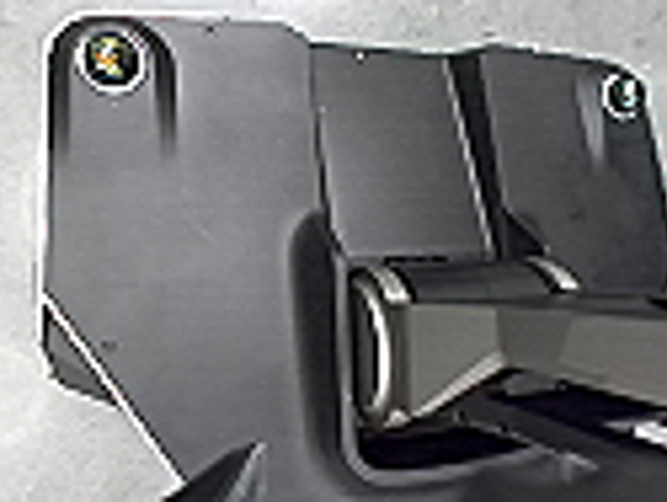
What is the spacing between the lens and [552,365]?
9.51 inches

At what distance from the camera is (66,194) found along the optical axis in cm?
38.5

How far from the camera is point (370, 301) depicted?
0.361 m

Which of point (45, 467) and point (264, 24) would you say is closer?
point (264, 24)

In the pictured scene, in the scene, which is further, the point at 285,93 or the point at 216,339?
the point at 285,93

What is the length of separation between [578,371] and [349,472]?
8.81 inches

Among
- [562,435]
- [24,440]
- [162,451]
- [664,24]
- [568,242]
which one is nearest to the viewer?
[562,435]

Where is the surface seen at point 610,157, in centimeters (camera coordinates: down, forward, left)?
(-10.8, 56.0, -32.0)

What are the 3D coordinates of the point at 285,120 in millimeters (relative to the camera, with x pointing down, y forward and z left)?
(-121, 448, 45)

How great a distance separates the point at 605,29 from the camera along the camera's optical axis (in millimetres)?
922

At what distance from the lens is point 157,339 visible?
381 millimetres

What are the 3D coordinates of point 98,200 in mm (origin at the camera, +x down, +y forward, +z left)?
(-41, 391, 190)

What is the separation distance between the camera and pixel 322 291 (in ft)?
1.315

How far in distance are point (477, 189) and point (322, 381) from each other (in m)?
0.280

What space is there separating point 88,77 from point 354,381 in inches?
12.87

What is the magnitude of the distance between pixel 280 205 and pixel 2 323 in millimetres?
467

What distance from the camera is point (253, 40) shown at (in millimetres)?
454

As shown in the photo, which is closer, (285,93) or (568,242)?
(285,93)

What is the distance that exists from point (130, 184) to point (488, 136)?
1.207 feet

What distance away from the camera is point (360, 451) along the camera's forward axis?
15.87 inches

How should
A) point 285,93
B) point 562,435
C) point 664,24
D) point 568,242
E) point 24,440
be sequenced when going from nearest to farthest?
point 562,435, point 285,93, point 568,242, point 24,440, point 664,24

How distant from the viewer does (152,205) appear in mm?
402

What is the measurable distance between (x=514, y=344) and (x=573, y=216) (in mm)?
325
